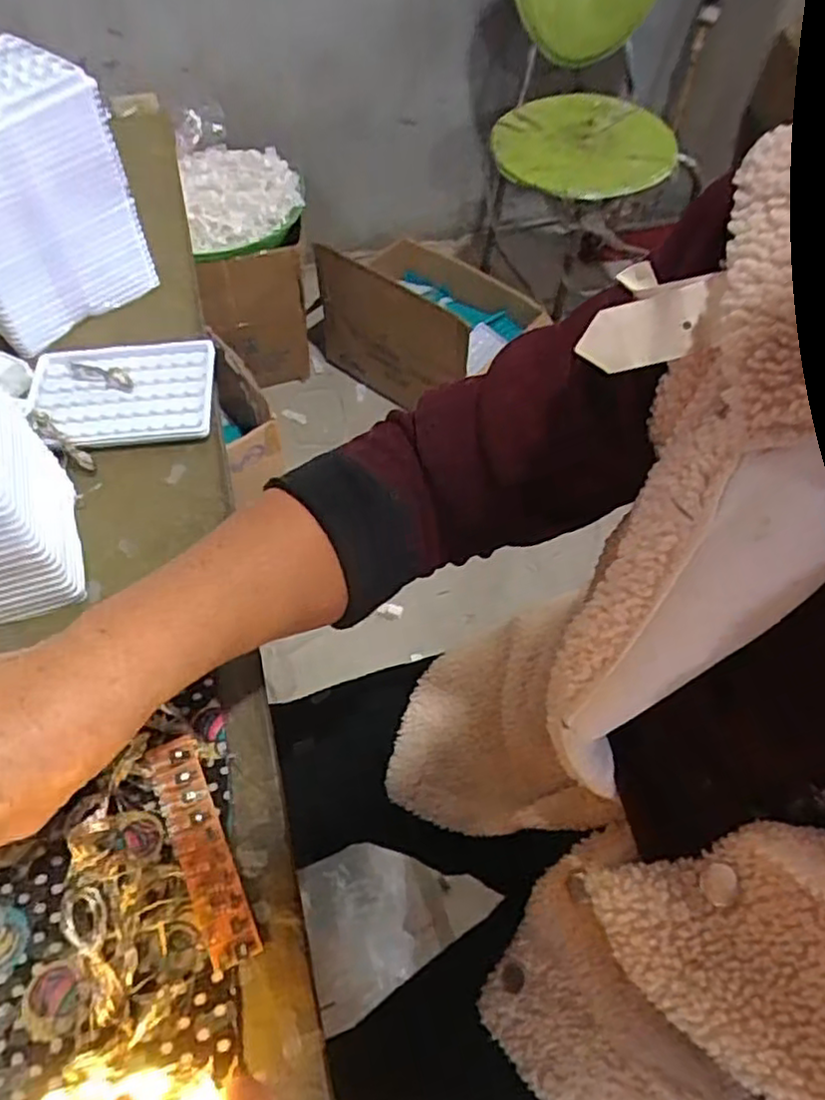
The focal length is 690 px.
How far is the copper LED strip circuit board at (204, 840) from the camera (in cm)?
32.1
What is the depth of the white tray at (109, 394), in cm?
50.2
